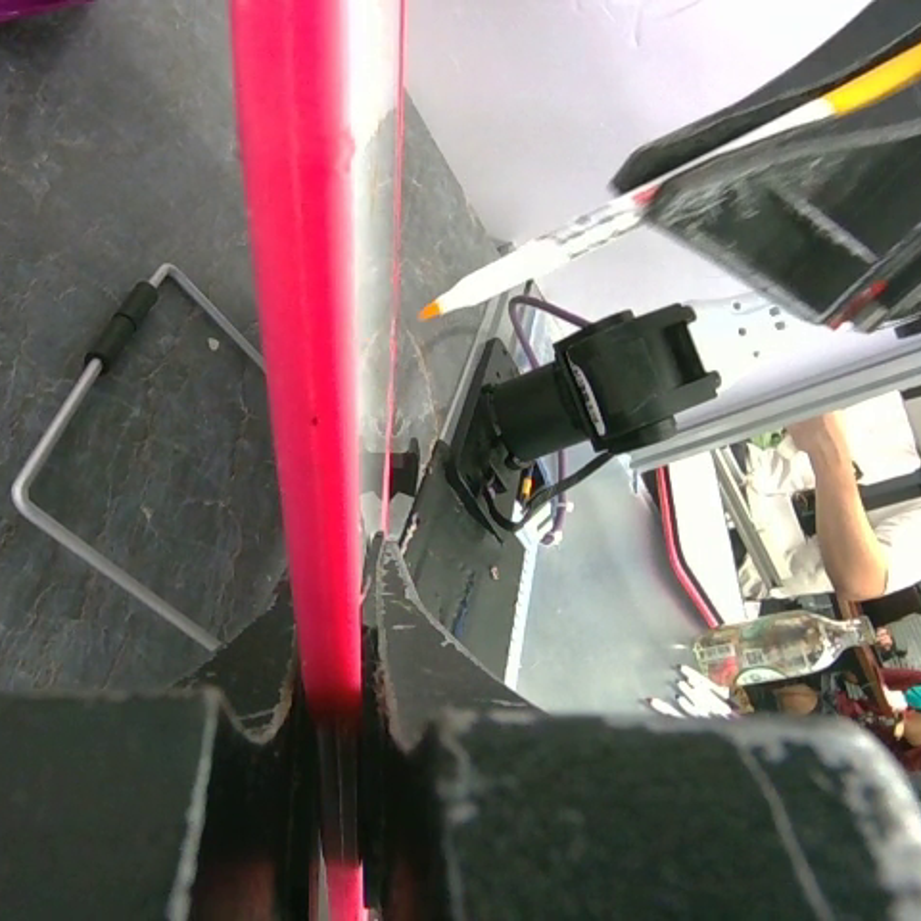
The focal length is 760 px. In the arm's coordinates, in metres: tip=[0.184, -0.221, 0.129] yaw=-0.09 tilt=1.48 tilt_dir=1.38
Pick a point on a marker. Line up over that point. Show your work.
Marker: pixel (614, 219)
Where the gripper would land: (15, 681)
Offset right in the picture ~ 0.052 m
Offset up in the picture ~ 0.103 m
Picture right, in the arm's axes = (cos(yaw), sin(yaw)) = (cos(-0.09), sin(-0.09)) = (0.996, -0.090)
Picture up, in the arm's axes = (-sin(yaw), cos(yaw)) = (0.090, 0.996)
Move = offset right * picture right + offset up * picture up = 0.052 * (0.996, -0.090) + 0.103 * (0.090, 0.996) = (0.061, 0.098) m
New position = tip + move = (0.184, -0.221) + (0.061, 0.098) = (0.245, -0.123) m
Distance to move = sqrt(0.061**2 + 0.098**2) = 0.115 m
Already lined up (within 0.02 m)? 0.115 >= 0.02, so no
